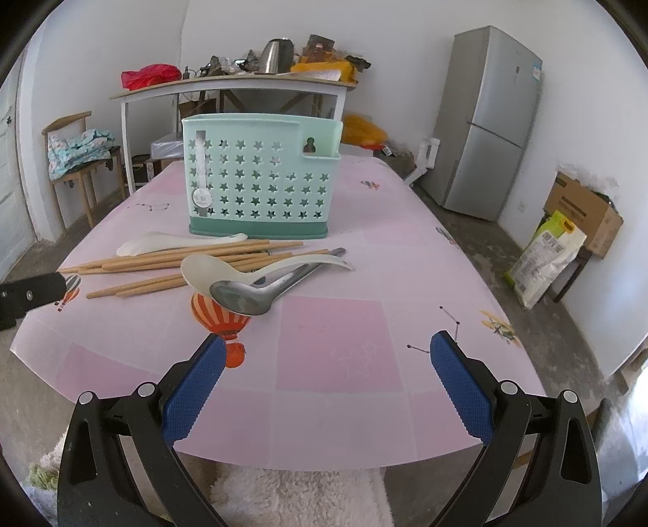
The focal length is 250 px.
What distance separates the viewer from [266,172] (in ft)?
0.758

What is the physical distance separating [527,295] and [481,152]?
1078 mm

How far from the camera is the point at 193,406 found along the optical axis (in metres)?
0.067

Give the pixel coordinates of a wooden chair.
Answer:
(84,194)

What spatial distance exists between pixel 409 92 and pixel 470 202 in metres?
1.082

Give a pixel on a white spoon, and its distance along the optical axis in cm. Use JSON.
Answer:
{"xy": [160, 244], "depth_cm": 24.6}

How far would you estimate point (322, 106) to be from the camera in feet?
5.259

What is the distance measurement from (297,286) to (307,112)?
1847mm

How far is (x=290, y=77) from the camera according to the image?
721 millimetres

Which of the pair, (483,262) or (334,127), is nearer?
(334,127)

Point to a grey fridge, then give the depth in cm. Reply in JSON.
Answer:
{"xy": [487, 121], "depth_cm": 128.6}

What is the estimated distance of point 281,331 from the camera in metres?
0.184

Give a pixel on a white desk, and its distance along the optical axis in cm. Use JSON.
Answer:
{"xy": [226, 86], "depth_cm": 74.6}

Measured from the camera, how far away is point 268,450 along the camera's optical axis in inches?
4.61

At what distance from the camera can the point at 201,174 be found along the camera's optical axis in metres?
0.223

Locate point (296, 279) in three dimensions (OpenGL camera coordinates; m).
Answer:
(-0.025, -0.015, -0.232)

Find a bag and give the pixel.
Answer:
[548,256]

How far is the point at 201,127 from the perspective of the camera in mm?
193

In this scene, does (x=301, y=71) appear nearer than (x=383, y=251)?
No

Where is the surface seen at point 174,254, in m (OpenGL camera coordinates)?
(-0.158, 0.010, -0.233)

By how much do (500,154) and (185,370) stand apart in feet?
6.856

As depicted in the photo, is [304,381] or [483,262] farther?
[483,262]

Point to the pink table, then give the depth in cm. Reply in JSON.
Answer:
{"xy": [332, 346], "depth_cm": 17.8}
